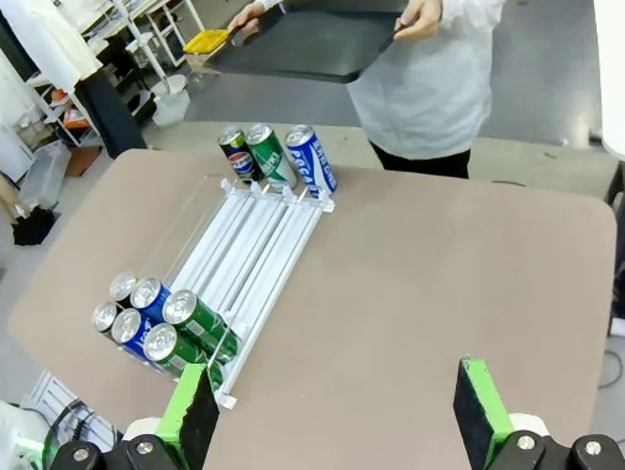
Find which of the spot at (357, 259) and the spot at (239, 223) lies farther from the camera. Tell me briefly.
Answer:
Probably the spot at (239, 223).
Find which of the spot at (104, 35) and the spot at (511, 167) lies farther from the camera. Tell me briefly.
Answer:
Probably the spot at (104, 35).
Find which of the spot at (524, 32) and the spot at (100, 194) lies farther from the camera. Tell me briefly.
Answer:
Probably the spot at (524, 32).
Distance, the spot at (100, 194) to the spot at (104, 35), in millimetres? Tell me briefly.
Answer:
Best guess: 2043 mm.
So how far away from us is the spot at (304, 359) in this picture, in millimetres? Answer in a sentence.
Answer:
I'd say 617 mm.
